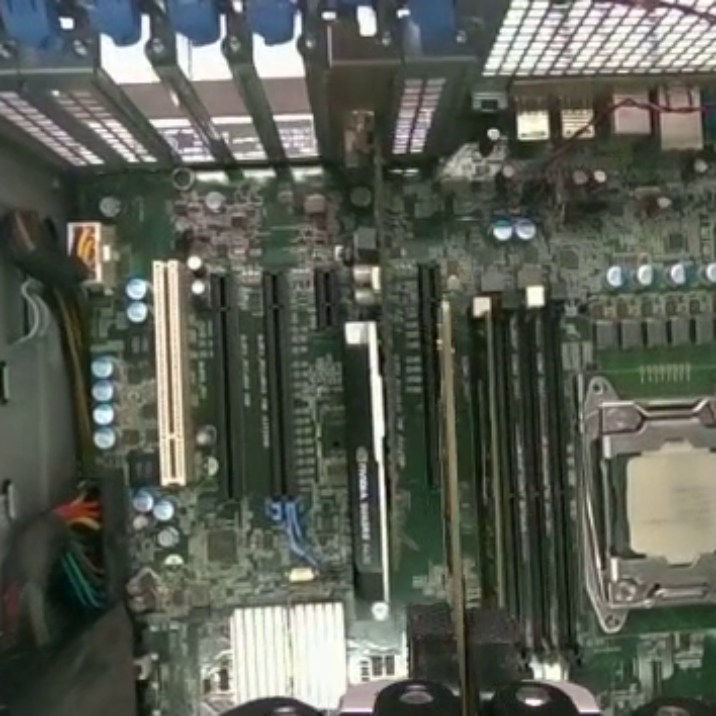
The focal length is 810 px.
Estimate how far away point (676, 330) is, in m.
0.325
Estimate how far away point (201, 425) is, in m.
0.316
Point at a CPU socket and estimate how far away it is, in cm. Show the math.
Position in the image: (678, 534)
Endpoints: (670, 399), (681, 605)
Span in the image = √((681 − 670)² + (605 − 399)²) = 206 px
Physical span ≈ 8.3 cm
Distance = focal length × physical span ÷ span in the image = 810 × 8.3 ÷ 206 = 32.6 cm
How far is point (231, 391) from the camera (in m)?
0.315
